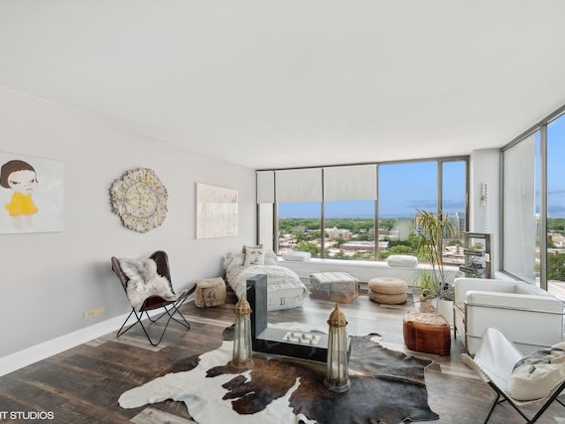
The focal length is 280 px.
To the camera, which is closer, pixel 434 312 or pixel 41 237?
pixel 41 237

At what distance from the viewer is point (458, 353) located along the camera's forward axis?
2.91 meters

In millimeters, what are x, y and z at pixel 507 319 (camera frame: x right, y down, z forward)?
(2110, 1001, 2529)

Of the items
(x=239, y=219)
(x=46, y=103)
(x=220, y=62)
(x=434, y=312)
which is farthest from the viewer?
(x=239, y=219)

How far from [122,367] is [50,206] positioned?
1.83 meters

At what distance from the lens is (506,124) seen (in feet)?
11.3

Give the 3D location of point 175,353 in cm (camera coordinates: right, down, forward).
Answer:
(-113, 150, 296)

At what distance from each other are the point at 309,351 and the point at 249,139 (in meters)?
3.01

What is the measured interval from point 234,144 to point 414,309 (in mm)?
3893

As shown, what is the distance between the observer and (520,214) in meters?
3.91

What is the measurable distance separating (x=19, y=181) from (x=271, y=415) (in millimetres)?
3137

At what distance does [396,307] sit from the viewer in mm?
4441

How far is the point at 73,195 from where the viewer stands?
3.22 metres

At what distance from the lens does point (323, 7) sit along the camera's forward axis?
155 cm

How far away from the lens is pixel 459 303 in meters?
3.25

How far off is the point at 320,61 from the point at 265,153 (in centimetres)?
316

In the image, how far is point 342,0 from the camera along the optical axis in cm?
150

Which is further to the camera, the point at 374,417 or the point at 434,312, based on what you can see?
the point at 434,312

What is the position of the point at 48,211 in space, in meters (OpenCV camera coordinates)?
(-2.45, -0.01, 2.97)

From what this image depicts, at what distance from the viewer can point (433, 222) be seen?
419cm

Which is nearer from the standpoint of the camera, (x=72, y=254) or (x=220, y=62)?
(x=220, y=62)

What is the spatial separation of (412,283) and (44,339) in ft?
17.9

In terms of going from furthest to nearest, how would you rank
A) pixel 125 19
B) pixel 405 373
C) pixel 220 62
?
pixel 405 373
pixel 220 62
pixel 125 19
